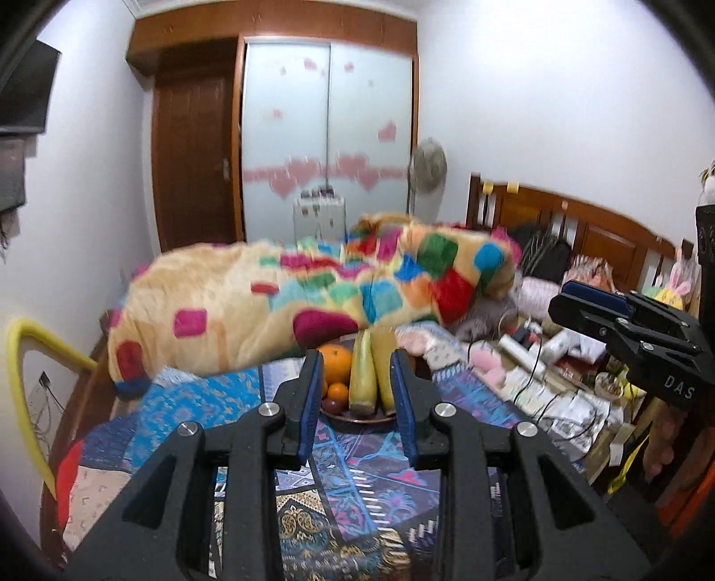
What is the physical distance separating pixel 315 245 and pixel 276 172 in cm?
111.1

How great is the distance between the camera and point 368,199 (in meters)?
2.26

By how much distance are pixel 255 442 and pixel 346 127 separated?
2.32 meters

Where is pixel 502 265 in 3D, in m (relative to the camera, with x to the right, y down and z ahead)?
(0.433, -0.070, 0.748)

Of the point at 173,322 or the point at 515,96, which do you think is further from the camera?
the point at 515,96

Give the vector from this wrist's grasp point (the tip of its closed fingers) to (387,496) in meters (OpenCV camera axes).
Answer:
(0.030, 0.182, 0.095)

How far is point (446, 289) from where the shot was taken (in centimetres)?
78.4

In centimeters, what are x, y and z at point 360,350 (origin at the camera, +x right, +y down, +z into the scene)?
(0.3, 8.3, 36.4)

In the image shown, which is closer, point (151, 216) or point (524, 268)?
point (524, 268)

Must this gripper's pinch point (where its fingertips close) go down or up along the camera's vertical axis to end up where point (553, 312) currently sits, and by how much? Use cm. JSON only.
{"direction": "up", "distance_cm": 2.0}

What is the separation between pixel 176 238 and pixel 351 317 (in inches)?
98.91

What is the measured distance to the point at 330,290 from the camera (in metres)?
0.77

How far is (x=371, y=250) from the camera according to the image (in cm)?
120.1

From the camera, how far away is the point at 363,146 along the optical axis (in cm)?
206.5

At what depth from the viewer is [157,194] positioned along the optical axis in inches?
80.45

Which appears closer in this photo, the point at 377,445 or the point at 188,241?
the point at 377,445

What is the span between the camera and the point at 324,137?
1.94 metres

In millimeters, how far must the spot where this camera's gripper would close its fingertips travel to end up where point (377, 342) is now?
222

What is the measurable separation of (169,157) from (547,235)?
303.2cm

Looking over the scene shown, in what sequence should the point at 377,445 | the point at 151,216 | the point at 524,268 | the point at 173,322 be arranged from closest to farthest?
1. the point at 377,445
2. the point at 173,322
3. the point at 524,268
4. the point at 151,216

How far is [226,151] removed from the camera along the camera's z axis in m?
2.16

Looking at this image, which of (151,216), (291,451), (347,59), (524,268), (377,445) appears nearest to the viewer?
(291,451)

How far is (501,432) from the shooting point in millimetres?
68

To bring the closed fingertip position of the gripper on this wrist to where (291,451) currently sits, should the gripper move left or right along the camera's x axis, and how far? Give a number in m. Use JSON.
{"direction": "left", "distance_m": 0.019}

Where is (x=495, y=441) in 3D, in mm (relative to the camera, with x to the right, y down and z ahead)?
(41, 45, 65)

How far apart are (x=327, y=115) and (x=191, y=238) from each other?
174.7 cm

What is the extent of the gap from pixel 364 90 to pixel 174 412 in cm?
241.2
